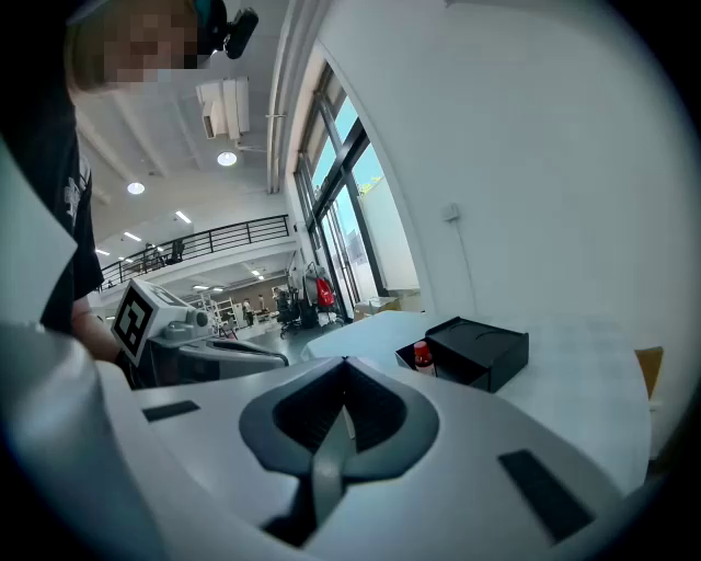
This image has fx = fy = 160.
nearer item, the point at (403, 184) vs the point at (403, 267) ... the point at (403, 184)
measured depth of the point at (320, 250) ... 3.99 meters
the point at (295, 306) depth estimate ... 4.35 meters
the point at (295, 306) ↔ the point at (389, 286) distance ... 3.09 meters
